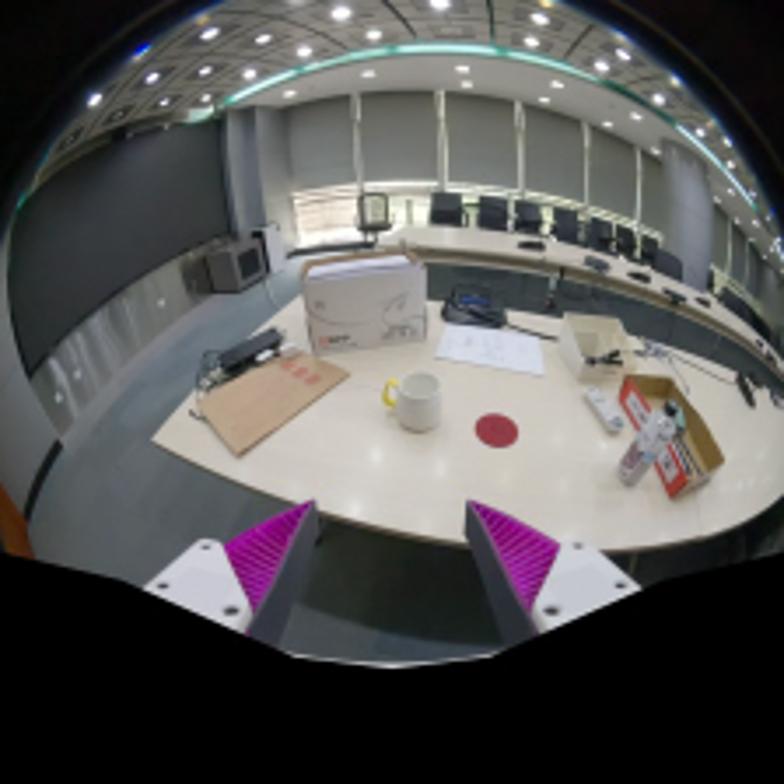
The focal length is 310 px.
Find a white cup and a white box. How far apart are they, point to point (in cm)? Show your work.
White cup: at (421, 386), depth ≈ 62.3 cm
White box: at (369, 299), depth ≈ 75.0 cm
Difference in the image plane ≈ 25.3 cm
Depth difference = 75.0 - 62.3 = 12.7 cm
Straight-line distance = sqrt(difference in the image plane^2 + depth difference^2) = sqrt(25.3^2 + 12.7^2) = 28.3 cm
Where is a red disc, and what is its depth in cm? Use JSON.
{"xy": [495, 432], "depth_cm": 58.8}
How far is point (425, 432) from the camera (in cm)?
59.8
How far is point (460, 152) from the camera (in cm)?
380.9
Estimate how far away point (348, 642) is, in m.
0.80
